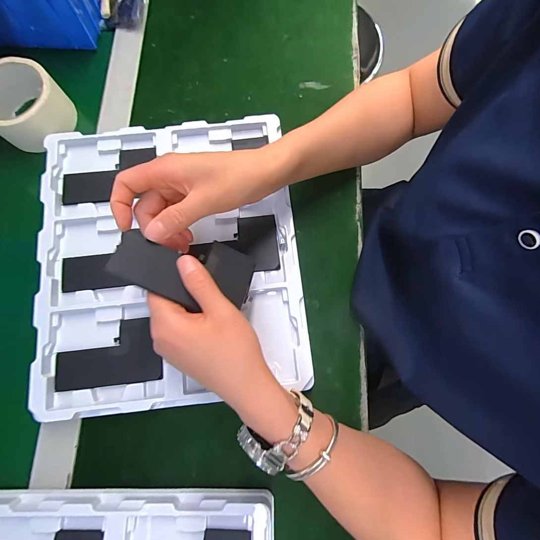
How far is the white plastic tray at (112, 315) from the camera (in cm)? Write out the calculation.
Edge pixels: (170, 126), (170, 407)
Real size: about 31.3 cm
Apparent size = 407 - 126 = 281 px
Focal length: about 300 px
Depth = focal length * real size / apparent size = 300 * 31.3 / 281 = 33.4 cm
